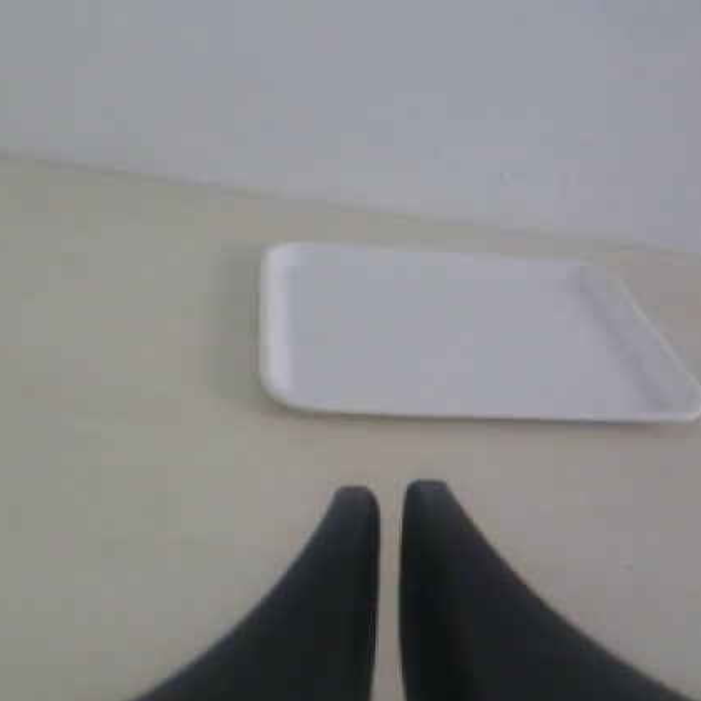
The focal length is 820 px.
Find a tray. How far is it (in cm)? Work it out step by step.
Pixel: (462, 334)
Opposite edges: (259, 325), (667, 343)
Span in the image = √((667 − 259)² + (343 − 325)²) = 408 px
Real span ≈ 26.3 cm
Distance from the camera = focal length × real span / span in the image = 820 × 26.3 / 408 = 52.9 cm
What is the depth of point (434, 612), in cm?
8.2
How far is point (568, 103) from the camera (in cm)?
60.8
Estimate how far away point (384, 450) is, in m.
0.42
